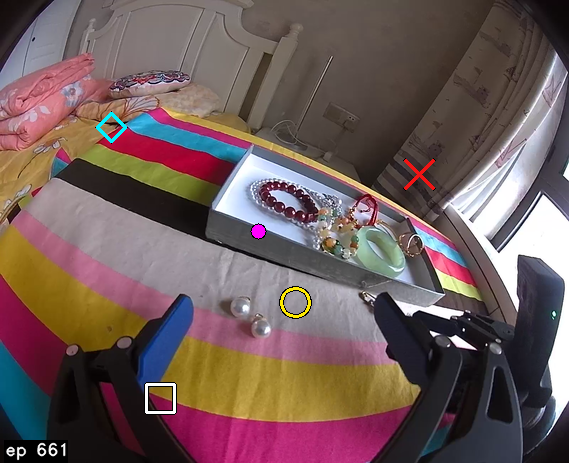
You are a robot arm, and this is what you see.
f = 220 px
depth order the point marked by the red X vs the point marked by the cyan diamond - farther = point marked by the red X
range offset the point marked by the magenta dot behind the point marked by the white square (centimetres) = 8.9
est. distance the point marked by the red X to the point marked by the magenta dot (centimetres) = 83.1
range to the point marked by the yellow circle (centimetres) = 17.6
